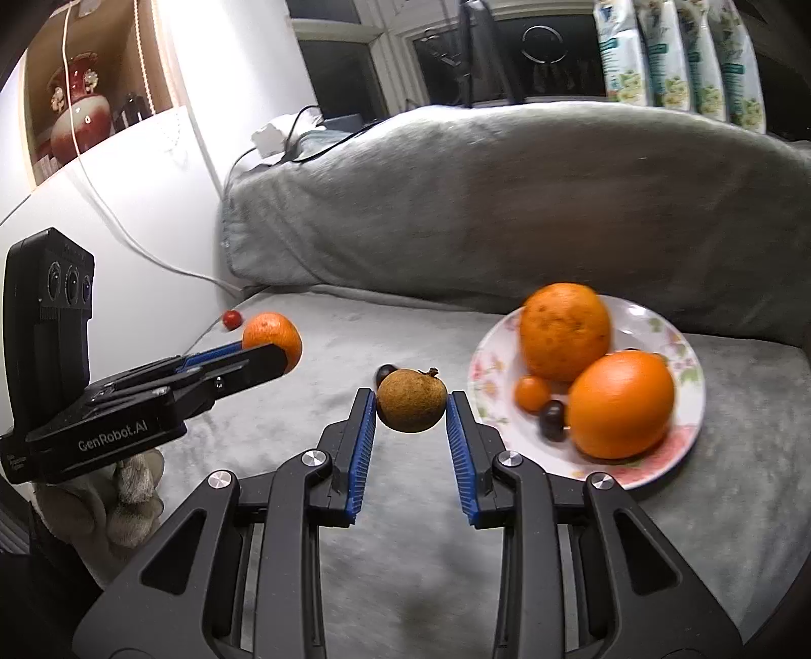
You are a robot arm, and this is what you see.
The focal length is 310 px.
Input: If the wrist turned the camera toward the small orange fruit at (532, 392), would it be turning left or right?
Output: right
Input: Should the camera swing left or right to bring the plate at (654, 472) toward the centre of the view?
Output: right
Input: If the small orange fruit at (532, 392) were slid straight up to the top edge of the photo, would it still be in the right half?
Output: yes
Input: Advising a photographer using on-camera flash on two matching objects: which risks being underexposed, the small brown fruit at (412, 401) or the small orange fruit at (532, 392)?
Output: the small orange fruit
